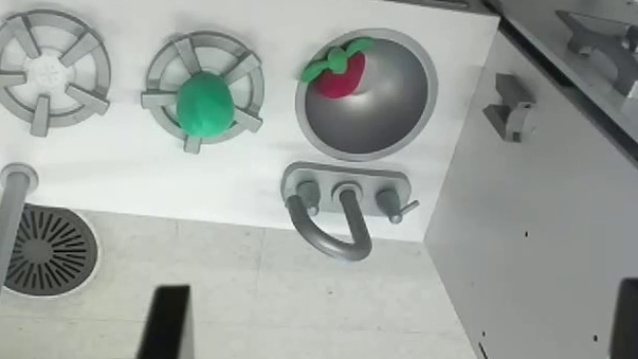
Looking at the green ball, how wide is it (centimetres)? Just the number.
6.4
Quick one: depth of the red-and-green toy (centimetres)? Just the number.
87.9
Depth of the sink from the viewer (centimetres)? Just the number.
91.0
how far the sink at (x=390, y=105) from the red-and-green toy at (x=338, y=78)
(Unit: centimetres) Just the number.
7.6
